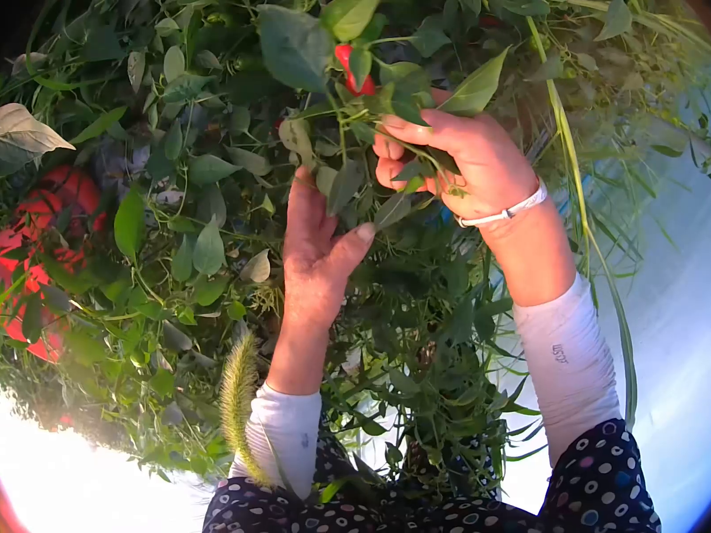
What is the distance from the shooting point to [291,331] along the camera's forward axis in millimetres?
226

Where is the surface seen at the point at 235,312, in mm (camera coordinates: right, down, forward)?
(-113, 43, 238)

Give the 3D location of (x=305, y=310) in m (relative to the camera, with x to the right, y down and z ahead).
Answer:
(-0.040, 0.035, 0.215)

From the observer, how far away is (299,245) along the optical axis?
217 millimetres

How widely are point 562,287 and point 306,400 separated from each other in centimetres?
24.8

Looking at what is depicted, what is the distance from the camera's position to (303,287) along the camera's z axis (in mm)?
211

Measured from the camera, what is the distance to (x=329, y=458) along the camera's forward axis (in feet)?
1.06

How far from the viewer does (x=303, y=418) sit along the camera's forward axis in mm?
242

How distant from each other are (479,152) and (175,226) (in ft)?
0.77

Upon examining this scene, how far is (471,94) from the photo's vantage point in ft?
0.40

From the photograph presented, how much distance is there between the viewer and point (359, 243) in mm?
211

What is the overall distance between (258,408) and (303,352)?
0.09 meters

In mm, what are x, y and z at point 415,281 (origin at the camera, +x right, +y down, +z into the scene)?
(76, 18, 337)

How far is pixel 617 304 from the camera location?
0.433 ft

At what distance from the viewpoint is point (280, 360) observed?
233 millimetres
